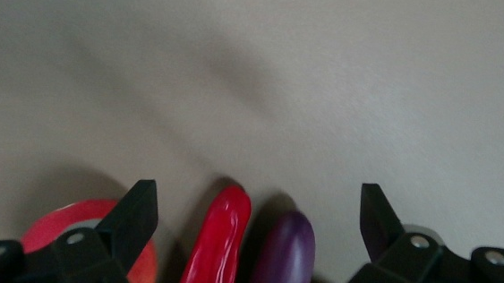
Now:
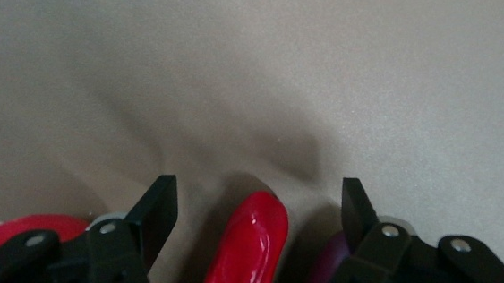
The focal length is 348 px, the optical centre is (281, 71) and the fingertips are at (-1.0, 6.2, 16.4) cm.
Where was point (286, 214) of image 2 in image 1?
[250, 204]
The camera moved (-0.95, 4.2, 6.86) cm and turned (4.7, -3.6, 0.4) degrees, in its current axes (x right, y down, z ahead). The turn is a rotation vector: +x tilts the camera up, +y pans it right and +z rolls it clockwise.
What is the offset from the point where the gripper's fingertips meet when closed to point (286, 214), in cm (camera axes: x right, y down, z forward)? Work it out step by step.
Match in image 1: (250, 204)
Lens distortion: small
Corrected for the turn = (250, 204) rotated by (-4.7, 3.6, -0.4) degrees = (272, 237)
Shift in y = 237 - 214 = 23 px
Pixels from centre = 237 - 71 = 166 px
Depth = (focal length × move down - pixels from centre × move ahead) / shift = (348 × 4.2 - 166 × 6.86) / 23 = (1461.6 - 1138.76) / 23 = 322.84 / 23 = 14.0 cm
Right of the camera = (x - centre x) × depth / focal length = (286 - 281) × 14.0 / 348 = 0.2 cm
Down from the camera = (y - centre y) × depth / focal length = (214 - 71) × 14.0 / 348 = 5.8 cm
From the fingertips = (right, down, depth) - fingertips = (0.2, 5.8, 14.0) - (-1.0, 6.2, 16.4) = (1.2, -0.4, -2.4) cm
Between the fingers? yes
